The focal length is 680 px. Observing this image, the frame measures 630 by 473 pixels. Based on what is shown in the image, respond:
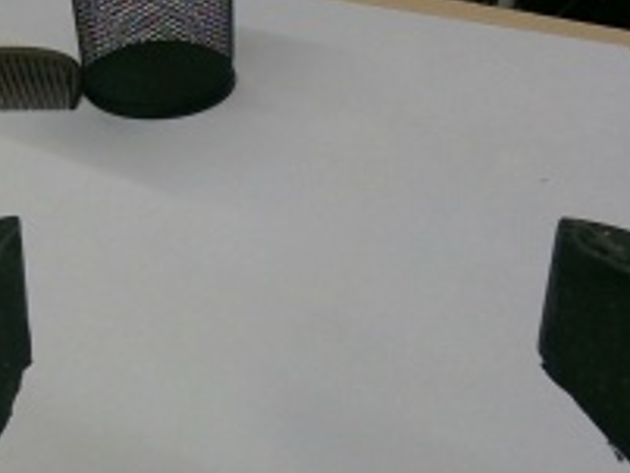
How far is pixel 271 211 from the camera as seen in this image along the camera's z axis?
0.28m

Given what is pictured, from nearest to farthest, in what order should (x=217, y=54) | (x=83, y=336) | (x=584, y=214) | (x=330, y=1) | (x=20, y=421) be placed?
(x=20, y=421) < (x=83, y=336) < (x=584, y=214) < (x=217, y=54) < (x=330, y=1)

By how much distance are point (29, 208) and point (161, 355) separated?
101 millimetres

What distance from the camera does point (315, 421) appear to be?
206mm

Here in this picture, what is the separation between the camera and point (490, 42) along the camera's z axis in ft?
1.39

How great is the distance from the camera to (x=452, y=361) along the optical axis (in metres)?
0.23

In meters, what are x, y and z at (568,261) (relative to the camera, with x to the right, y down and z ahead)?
(0.033, 0.003, 0.096)

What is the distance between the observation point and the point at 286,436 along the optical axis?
0.20 meters

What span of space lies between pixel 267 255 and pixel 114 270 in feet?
0.19

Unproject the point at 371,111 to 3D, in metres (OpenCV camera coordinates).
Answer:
(0.027, -0.064, 0.352)

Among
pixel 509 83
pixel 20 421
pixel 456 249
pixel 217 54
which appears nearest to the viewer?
pixel 20 421

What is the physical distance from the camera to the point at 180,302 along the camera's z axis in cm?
23.9

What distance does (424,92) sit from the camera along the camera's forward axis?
14.60 inches

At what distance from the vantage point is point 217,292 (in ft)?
0.80

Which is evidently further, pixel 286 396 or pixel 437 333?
pixel 437 333

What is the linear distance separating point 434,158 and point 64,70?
0.20 metres

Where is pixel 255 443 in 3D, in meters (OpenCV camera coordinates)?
(-0.018, 0.060, 0.199)

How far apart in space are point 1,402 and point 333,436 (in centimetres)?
13.3

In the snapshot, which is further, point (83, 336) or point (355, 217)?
point (355, 217)

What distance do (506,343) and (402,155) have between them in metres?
0.11

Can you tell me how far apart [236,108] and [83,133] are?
0.259 ft

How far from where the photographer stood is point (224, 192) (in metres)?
0.29

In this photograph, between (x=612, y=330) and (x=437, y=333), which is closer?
(x=612, y=330)
